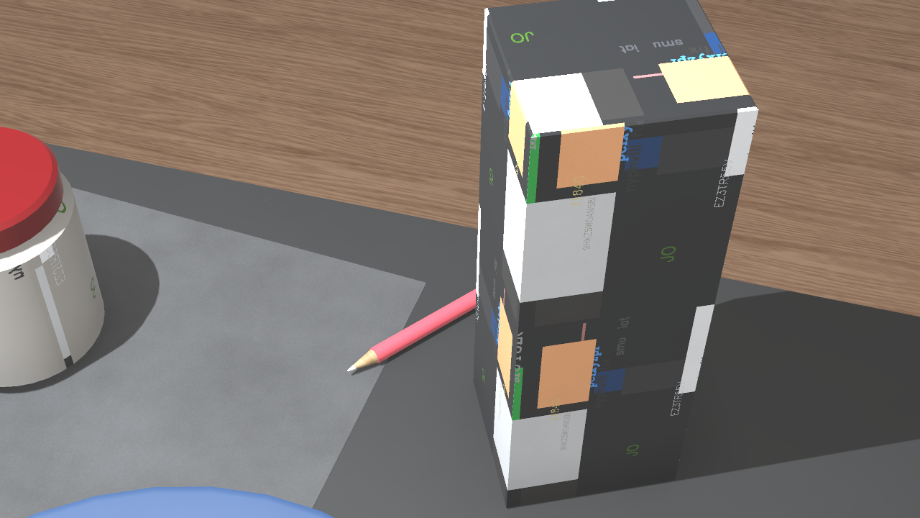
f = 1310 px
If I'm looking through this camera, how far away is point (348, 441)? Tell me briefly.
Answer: Around 56.4 cm.
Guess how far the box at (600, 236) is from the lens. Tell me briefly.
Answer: 43.4 cm from the camera.
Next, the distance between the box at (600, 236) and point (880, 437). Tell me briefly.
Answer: About 20.9 cm apart.
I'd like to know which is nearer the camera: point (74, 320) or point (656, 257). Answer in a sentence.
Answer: Point (656, 257) is closer to the camera.
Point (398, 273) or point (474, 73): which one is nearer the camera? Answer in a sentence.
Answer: I'd say point (398, 273).
